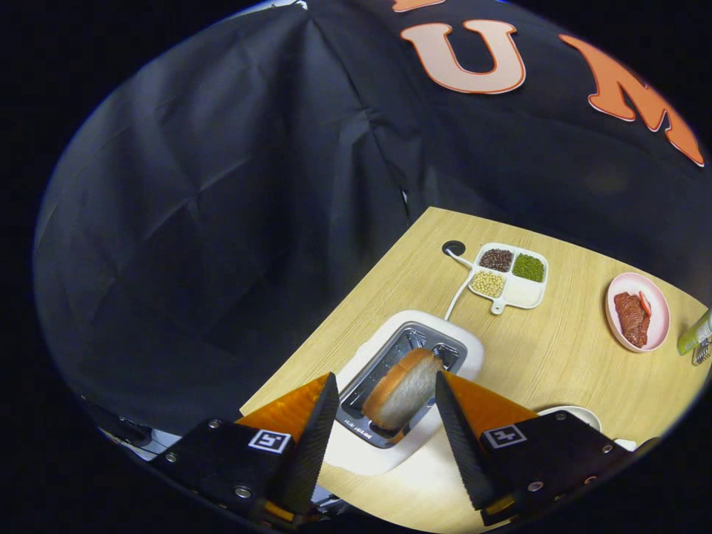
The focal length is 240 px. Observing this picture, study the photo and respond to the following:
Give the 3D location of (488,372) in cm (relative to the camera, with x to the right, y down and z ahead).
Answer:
(19.9, 18.7, 30.0)

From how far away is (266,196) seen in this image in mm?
678

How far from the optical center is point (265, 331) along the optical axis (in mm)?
807

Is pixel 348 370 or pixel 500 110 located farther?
pixel 500 110

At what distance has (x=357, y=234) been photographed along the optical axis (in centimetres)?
90.9

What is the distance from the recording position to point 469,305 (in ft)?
1.31

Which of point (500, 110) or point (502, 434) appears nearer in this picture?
point (502, 434)

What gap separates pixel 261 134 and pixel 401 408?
2.540 ft

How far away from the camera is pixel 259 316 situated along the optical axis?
78.1cm

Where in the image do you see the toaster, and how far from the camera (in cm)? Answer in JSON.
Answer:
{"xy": [466, 346], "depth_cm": 20.5}

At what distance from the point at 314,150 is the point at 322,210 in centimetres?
24.6

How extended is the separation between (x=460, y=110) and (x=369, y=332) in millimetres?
674

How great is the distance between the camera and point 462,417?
0.08 m

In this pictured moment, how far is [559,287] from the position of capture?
13.65 inches

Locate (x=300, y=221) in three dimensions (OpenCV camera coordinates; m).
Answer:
(-0.190, -0.177, 0.801)

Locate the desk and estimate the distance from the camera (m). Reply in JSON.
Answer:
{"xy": [556, 356], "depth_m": 0.264}

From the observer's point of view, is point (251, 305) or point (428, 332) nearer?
point (428, 332)

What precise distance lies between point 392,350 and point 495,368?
0.667ft

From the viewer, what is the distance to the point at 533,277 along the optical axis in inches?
14.61
